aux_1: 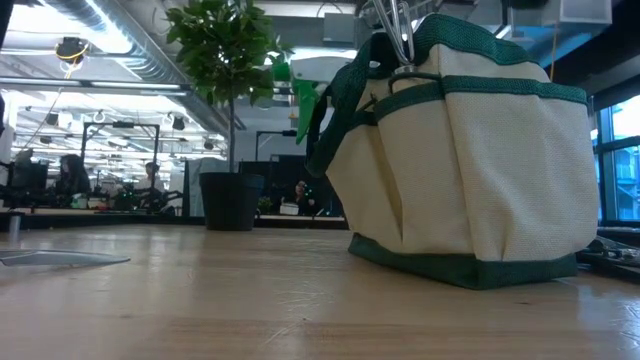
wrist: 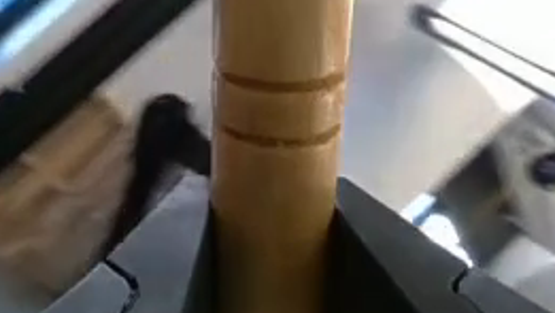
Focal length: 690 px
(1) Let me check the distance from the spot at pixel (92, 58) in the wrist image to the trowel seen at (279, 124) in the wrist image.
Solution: Approximately 0.41 m.
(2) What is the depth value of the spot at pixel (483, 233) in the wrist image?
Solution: Approximately 5.47 m.
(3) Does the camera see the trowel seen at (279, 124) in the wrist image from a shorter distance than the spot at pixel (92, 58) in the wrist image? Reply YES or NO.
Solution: YES.
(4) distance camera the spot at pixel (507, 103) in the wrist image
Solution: Approximately 3.63 m.
